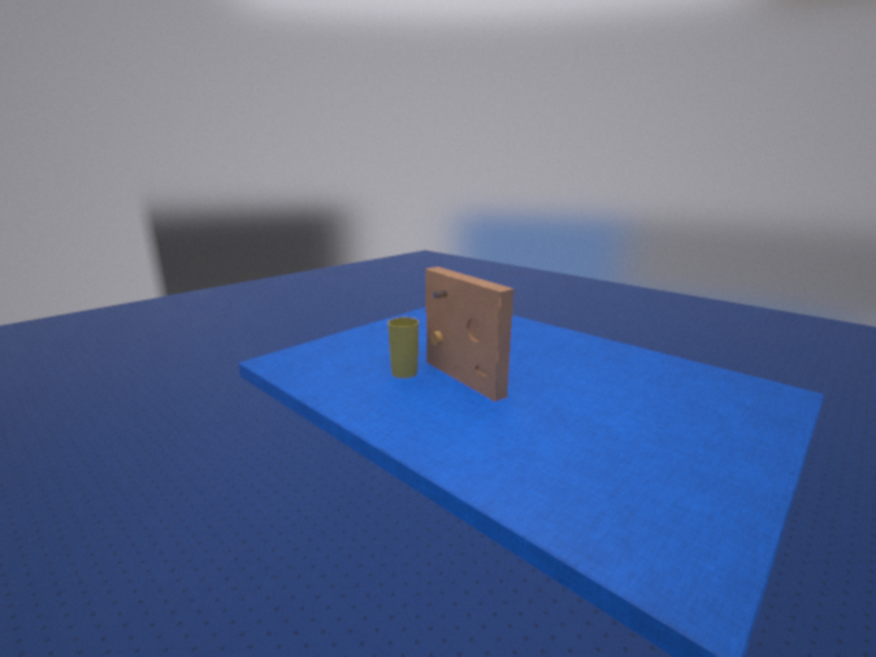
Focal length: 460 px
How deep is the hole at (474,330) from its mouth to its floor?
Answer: Around 0.7 cm.
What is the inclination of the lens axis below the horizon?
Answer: Around 19 degrees.
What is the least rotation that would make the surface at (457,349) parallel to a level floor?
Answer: Around 90 degrees.
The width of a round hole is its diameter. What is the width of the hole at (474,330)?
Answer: Around 3.6 cm.
